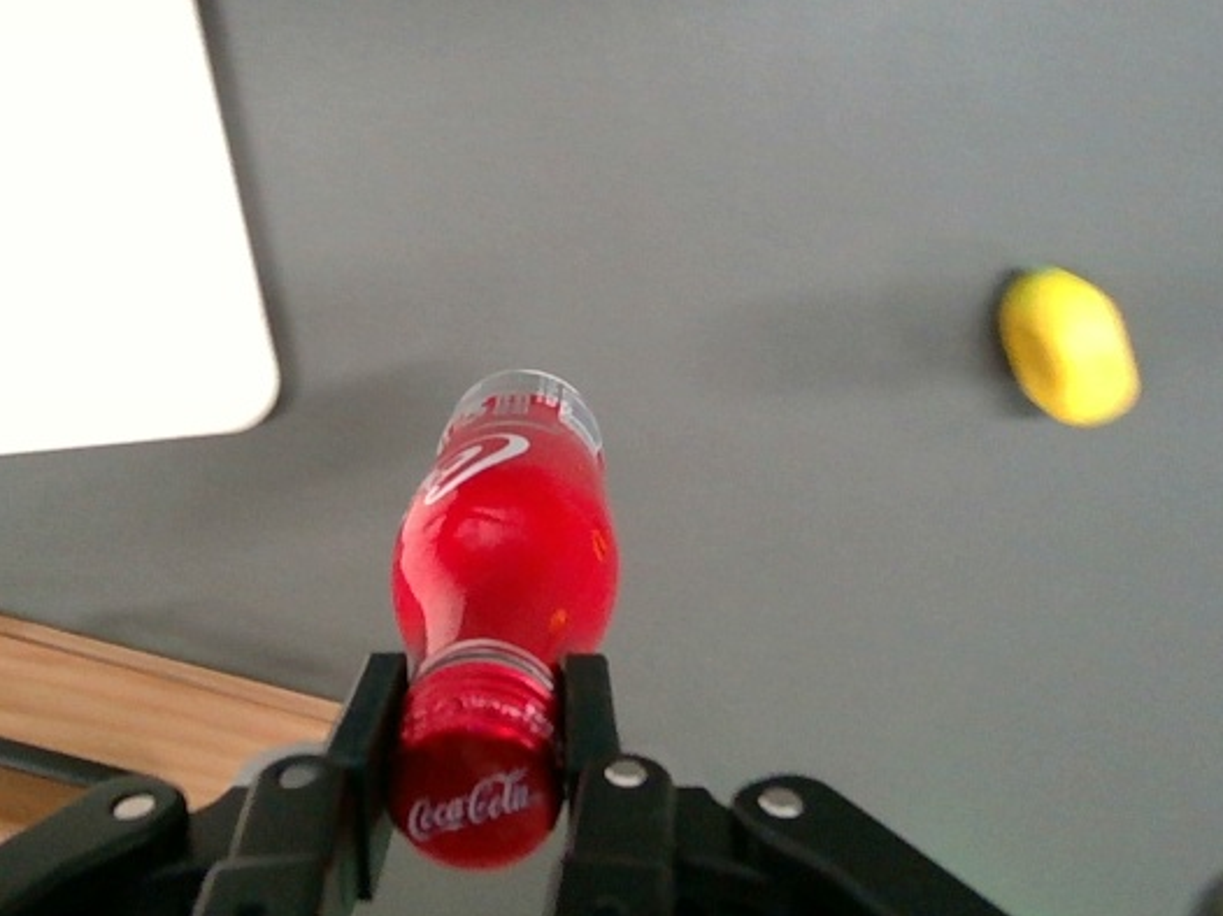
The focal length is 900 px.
The span of the lemon along its longest direction is 8.6 centimeters.
The depth of the bottle is 17.8 centimeters.
